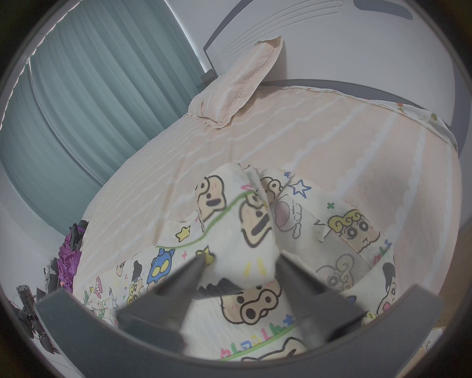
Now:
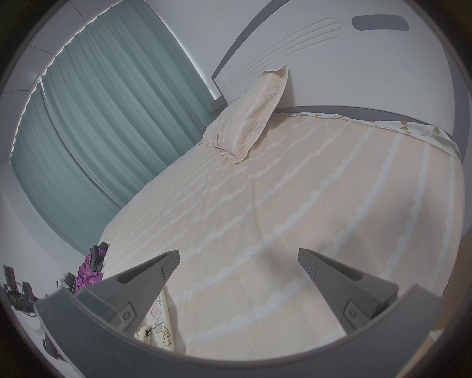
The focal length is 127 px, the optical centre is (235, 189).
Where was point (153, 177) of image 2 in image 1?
[135, 151]
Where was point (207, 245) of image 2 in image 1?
[175, 209]
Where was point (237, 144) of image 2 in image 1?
[220, 110]
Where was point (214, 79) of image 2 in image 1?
[205, 50]
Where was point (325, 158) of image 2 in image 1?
[313, 123]
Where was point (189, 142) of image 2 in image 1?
[175, 116]
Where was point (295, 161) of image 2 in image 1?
[281, 124]
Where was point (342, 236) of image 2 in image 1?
[331, 198]
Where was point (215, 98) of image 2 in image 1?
[206, 71]
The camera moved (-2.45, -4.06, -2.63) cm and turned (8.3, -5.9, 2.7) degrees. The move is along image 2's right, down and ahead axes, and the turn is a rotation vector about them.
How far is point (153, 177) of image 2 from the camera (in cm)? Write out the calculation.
Match in image 1: (135, 151)
Lens distortion: too large to triangulate
Estimated depth ≈ 135.9 cm
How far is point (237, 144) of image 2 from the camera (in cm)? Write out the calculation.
Match in image 1: (220, 110)
Lens distortion: too large to triangulate
Estimated depth ≈ 43.6 cm
